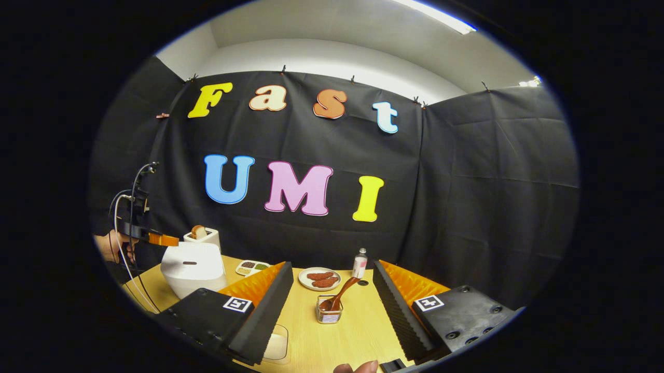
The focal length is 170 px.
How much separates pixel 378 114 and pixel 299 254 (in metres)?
1.127

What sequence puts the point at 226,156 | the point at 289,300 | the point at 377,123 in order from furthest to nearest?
the point at 377,123 → the point at 226,156 → the point at 289,300

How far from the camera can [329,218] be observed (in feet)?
3.002

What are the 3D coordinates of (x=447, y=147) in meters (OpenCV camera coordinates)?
(0.768, -0.323, 0.890)

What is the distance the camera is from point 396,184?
1.009 m

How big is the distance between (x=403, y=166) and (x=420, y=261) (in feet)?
2.382

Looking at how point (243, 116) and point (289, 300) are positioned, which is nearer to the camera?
point (289, 300)

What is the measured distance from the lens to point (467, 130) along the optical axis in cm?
74.6

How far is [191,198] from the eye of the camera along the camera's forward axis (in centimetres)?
71.0

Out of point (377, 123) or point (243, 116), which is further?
point (377, 123)

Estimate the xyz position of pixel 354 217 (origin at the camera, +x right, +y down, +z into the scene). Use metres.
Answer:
(0.121, 0.180, 0.948)

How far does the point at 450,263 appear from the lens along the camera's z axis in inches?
27.22

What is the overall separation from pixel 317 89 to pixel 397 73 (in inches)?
35.63

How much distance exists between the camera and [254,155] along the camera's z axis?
813mm

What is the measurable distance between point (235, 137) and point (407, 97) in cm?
134.7

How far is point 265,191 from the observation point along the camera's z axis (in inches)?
32.99

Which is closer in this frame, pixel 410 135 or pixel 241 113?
pixel 241 113

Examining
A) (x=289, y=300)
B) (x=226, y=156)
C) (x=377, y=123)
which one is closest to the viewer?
(x=289, y=300)

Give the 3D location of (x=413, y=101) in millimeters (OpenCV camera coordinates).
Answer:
(662, -833, 1079)

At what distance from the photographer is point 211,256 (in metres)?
0.444

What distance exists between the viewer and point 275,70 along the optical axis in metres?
0.859

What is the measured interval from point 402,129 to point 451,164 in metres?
0.443

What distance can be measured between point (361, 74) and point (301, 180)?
3.566 ft
